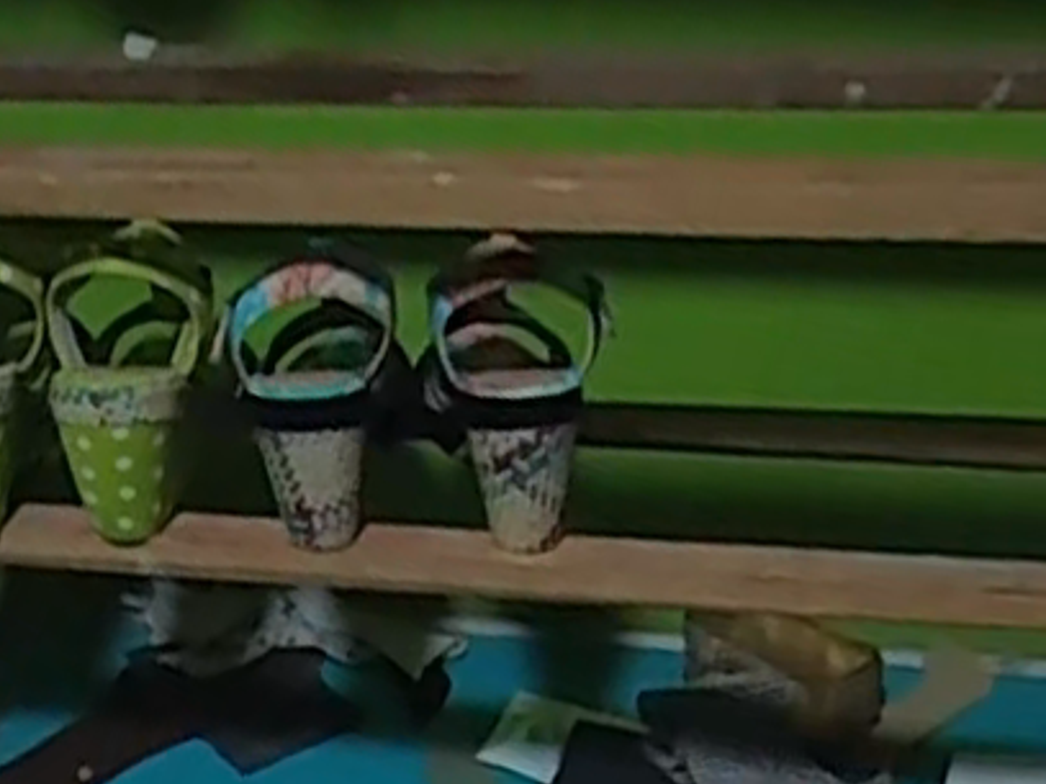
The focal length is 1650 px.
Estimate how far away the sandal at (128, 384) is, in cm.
80.8
